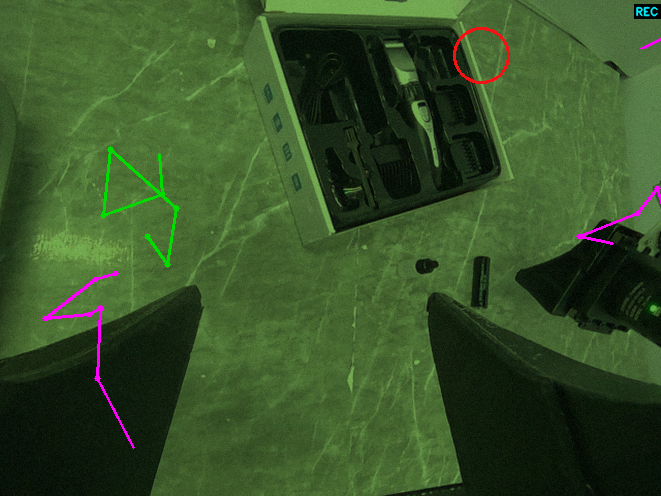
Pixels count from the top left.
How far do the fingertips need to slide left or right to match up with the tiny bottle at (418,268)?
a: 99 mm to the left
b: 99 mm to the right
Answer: b: 99 mm to the right
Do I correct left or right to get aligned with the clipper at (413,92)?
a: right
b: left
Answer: a: right
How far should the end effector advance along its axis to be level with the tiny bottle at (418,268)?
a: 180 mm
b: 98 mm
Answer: a: 180 mm
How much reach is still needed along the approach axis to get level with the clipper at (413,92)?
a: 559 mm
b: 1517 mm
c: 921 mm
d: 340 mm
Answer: d: 340 mm
